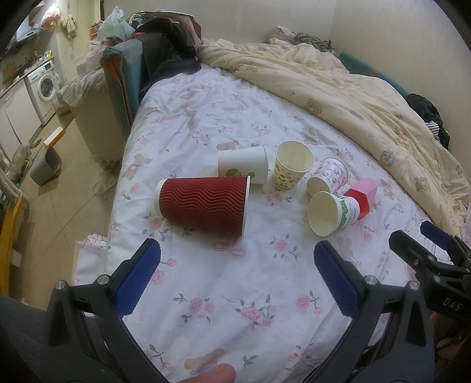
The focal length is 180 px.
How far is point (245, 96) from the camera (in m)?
0.541
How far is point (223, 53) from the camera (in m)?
0.686
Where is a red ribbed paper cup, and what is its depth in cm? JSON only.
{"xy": [211, 204], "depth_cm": 21.8}
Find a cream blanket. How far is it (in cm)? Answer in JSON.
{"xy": [363, 107], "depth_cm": 52.5}
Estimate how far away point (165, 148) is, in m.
0.334
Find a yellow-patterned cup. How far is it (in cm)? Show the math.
Position in the image: (295, 158)
Edges: (290, 188), (297, 141)
Size in pixels = √((297 - 290)² + (188 - 141)²) = 48 px
Physical size ≈ 8.7 cm
Distance from the camera = focal length × physical size / size in pixels = 180 × 8.7 / 48 = 32.6 cm
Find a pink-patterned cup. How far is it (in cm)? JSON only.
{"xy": [331, 176], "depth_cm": 29.4}
